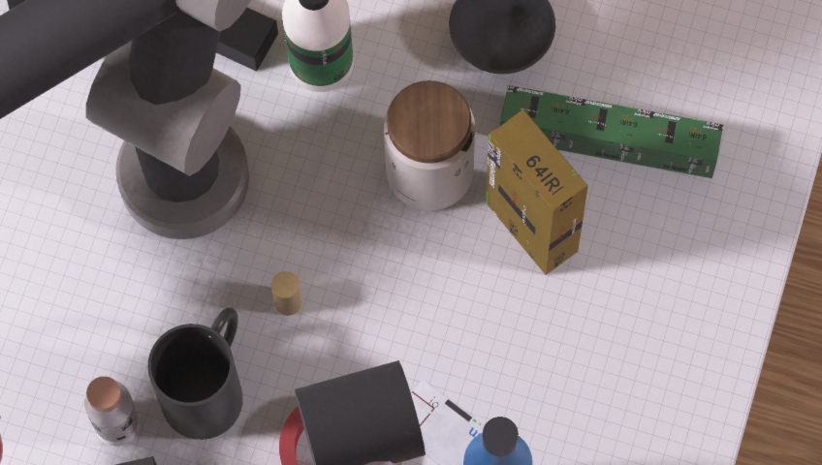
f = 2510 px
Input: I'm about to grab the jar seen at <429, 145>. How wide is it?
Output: 0.3 feet.
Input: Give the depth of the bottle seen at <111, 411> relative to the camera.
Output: 7.4 feet.
